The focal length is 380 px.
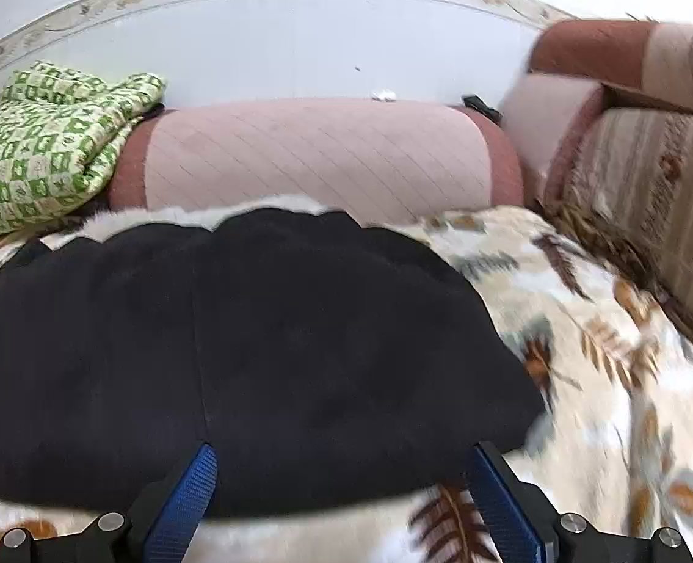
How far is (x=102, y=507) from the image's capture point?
5.84 inches

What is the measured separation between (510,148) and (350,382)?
720 millimetres

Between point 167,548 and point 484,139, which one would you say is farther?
point 484,139

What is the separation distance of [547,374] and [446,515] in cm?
16.7

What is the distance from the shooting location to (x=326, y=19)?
734 mm

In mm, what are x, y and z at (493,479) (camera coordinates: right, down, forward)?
(39, 51, 83)

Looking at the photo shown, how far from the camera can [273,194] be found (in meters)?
0.60

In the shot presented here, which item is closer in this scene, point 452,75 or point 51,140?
point 51,140

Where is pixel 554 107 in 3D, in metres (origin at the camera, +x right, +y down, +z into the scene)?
(0.455, -0.407, 0.678)

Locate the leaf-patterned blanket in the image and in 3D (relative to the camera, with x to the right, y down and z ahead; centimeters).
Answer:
(621, 410), at (24.5, 10.2, 25.0)

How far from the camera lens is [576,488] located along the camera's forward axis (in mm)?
189

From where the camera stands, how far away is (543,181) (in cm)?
69.0

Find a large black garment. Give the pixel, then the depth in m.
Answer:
(218,360), 0.176 m

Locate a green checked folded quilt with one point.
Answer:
(36, 160)

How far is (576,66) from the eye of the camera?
2.119 feet

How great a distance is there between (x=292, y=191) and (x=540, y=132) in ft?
1.81

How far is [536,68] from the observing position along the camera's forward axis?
792mm

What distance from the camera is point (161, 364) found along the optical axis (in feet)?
0.55

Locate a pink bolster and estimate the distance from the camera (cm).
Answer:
(316,152), 61.0 cm

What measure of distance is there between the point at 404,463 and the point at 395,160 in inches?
21.95

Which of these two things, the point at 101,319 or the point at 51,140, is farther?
the point at 51,140
